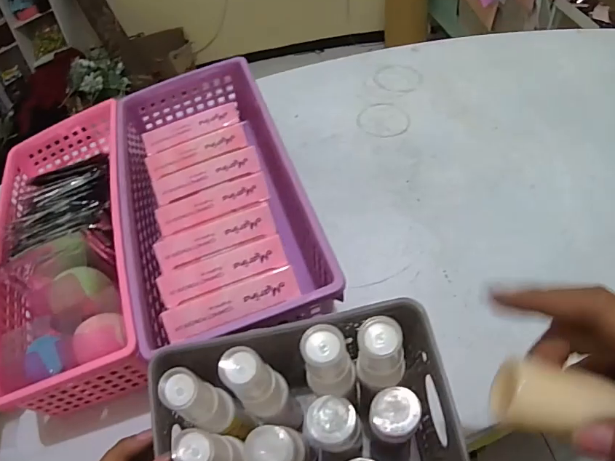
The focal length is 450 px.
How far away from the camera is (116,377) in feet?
0.813

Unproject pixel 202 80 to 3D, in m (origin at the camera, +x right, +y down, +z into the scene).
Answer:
(-0.093, -0.133, 0.371)

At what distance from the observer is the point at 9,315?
0.877 feet

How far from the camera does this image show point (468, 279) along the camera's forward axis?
0.301 metres

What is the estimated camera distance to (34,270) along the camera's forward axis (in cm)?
28.0

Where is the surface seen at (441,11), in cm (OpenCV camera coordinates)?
(60.8, -108.4, 192.3)

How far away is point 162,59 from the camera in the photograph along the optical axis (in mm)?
1868

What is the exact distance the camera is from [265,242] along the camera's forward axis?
0.256 m

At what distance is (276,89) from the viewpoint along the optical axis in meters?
0.448

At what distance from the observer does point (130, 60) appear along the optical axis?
181.6cm

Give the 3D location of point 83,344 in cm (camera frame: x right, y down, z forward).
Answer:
(-13.6, 6.3, 23.9)

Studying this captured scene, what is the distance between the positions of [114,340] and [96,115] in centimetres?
22.6

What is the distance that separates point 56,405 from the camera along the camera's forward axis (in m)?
0.249
